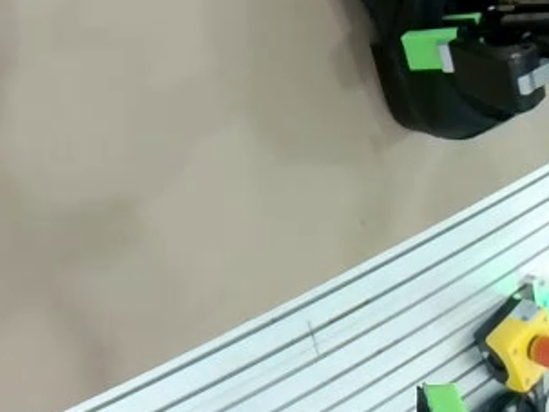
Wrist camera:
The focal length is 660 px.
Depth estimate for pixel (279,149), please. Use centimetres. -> 43.0 centimetres
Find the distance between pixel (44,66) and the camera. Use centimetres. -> 35.0 centimetres
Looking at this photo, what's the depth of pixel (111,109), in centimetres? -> 37.3 centimetres
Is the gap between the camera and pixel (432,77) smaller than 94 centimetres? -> yes
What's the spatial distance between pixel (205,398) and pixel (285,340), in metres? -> 0.094 metres
